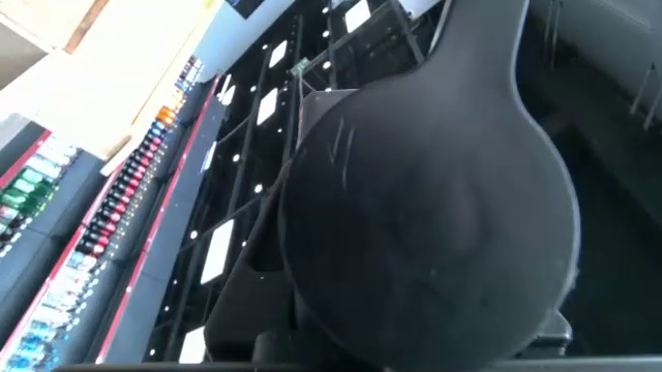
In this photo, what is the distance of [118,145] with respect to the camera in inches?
30.08

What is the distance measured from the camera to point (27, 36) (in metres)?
0.576

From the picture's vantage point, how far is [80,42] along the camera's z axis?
579 millimetres

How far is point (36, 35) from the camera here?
1.894 feet

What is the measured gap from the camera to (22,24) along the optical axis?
1.849ft

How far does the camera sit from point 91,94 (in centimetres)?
67.1

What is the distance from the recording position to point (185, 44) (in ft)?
3.356

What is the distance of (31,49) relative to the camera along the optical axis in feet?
1.926
